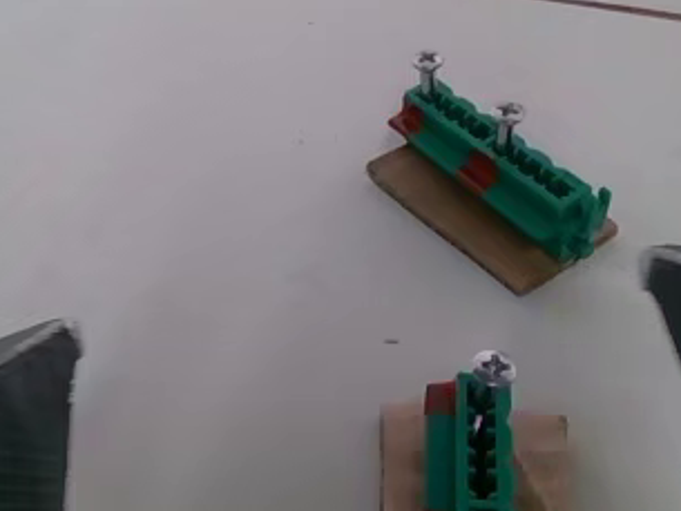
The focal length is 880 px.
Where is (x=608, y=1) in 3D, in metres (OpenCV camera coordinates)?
(0.065, -0.062, 0.217)

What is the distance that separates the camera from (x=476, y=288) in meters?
0.166

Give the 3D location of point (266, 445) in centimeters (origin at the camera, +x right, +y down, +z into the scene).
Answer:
(-1.2, 3.1, 14.2)

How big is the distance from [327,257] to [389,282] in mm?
13

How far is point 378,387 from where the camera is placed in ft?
0.497

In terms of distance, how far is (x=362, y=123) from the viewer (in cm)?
19.4

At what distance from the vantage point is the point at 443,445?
0.129 metres

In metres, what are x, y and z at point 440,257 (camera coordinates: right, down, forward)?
(0.019, 0.001, 0.171)

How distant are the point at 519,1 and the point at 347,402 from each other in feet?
0.386

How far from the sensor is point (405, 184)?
17.8cm

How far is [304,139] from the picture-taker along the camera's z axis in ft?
0.626

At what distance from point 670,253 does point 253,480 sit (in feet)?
0.236

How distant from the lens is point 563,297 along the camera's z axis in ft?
0.531

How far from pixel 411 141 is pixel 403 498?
74mm

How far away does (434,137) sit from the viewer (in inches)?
6.83

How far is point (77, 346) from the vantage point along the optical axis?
104mm
